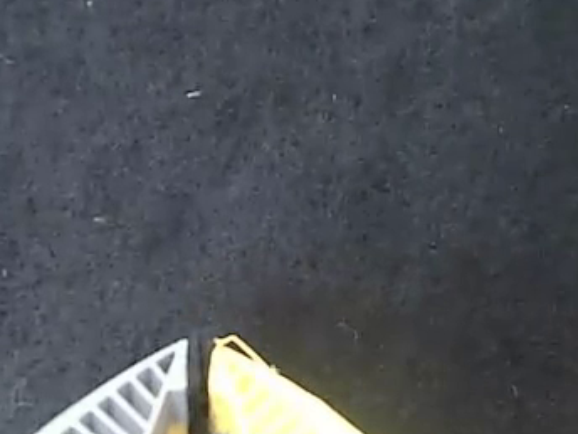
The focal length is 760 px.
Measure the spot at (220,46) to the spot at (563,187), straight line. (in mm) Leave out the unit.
71
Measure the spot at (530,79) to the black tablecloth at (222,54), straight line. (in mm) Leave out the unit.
59
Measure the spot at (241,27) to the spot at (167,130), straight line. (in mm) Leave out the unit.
24
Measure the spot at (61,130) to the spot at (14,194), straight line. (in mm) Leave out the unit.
15
